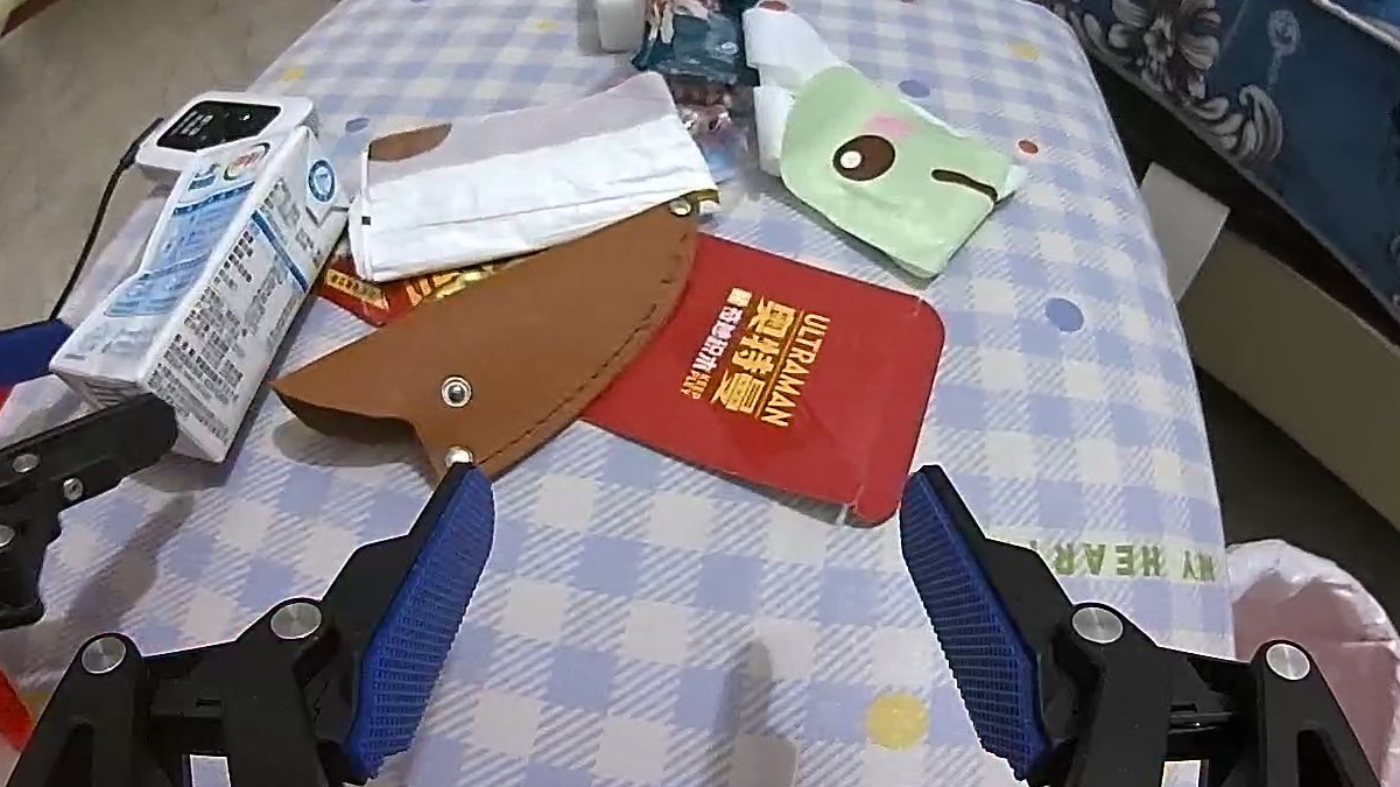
**In which direction, rightward or leftward from the camera, would a sideways sweep of the brown leather sheath bring it into contact with the red envelope?**
rightward

**Which should a helper touch first if told to work through the objects from left to right in this photo, the brown leather sheath or the red envelope?**
the brown leather sheath

